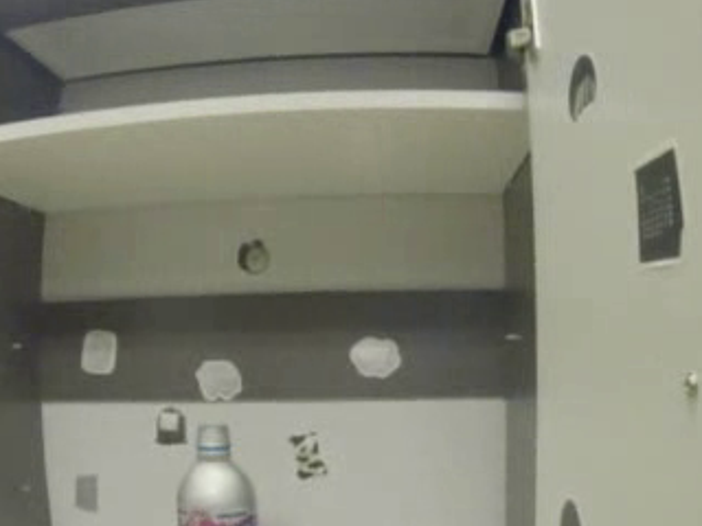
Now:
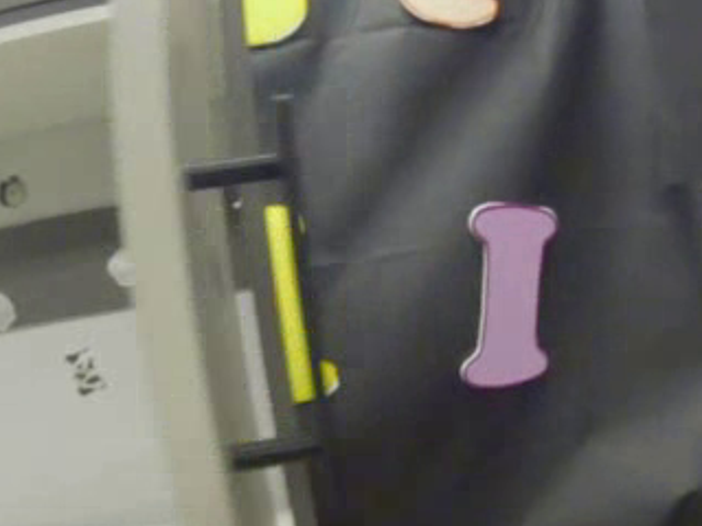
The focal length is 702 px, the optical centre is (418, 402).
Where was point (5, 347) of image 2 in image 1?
[225, 416]
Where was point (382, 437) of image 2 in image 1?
out of view
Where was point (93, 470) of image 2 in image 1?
out of view
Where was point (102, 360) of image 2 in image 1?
[329, 446]
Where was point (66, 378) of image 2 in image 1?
[287, 458]
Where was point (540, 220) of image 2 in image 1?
out of view
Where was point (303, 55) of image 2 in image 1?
hidden
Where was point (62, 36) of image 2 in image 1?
[374, 113]
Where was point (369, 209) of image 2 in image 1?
hidden
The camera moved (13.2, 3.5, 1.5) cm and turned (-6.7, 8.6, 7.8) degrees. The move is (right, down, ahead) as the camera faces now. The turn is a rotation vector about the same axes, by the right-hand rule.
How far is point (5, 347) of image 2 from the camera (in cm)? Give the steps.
In image 1: (225, 416)
Lens distortion: too large to triangulate
Depth ~ 61.9 cm
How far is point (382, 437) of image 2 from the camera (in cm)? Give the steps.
In image 1: out of view, so can't triangulate
Depth ~ 99.0 cm
